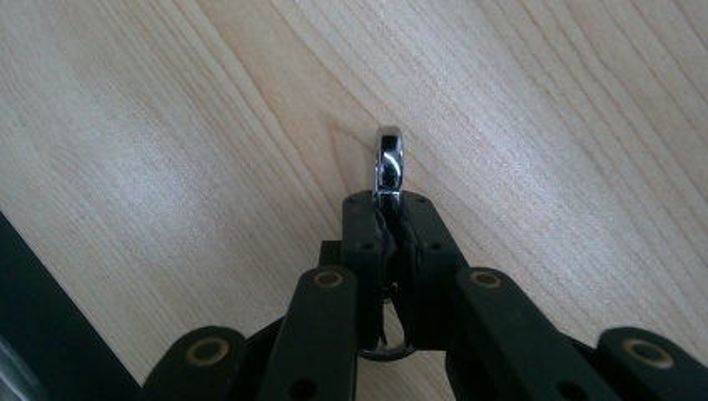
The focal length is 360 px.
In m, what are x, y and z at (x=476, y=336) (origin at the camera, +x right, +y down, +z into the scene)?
(0.021, 0.023, 0.061)

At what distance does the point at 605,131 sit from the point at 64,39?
167 mm

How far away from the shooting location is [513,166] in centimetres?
11.0

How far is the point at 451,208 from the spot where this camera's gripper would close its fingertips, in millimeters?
22

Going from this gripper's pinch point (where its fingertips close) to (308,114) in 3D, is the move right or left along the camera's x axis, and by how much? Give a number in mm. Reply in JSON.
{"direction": "left", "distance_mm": 23}

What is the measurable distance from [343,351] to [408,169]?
67 mm

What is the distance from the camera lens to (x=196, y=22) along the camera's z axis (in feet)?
0.36

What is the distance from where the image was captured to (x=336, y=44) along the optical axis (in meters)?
0.11

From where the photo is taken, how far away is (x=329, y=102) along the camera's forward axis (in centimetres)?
11.0

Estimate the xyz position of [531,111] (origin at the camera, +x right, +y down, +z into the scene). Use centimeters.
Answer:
(5.4, -2.7, 10.8)

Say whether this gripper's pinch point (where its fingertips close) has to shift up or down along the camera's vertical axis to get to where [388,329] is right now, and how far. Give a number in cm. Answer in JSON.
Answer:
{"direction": "down", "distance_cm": 3.1}

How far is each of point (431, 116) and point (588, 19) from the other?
0.05 metres

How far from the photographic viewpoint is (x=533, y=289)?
0.367ft

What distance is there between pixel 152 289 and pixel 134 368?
2.7 centimetres

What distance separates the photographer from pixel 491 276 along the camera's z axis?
0.07 meters

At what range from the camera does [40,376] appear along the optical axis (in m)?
0.12

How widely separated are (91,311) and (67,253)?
0.066 ft

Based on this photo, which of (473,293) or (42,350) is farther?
(42,350)

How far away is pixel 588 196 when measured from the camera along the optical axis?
110mm

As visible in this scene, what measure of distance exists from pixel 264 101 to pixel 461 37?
0.06 m

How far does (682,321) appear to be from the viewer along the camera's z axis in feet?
0.36

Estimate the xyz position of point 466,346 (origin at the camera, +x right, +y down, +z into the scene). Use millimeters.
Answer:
(21, 28, 68)

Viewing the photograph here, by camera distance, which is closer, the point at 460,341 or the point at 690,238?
the point at 460,341

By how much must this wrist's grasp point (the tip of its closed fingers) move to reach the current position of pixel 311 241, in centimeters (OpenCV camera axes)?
(-2.2, 0.6, 0.0)

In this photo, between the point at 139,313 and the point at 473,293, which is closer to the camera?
the point at 473,293
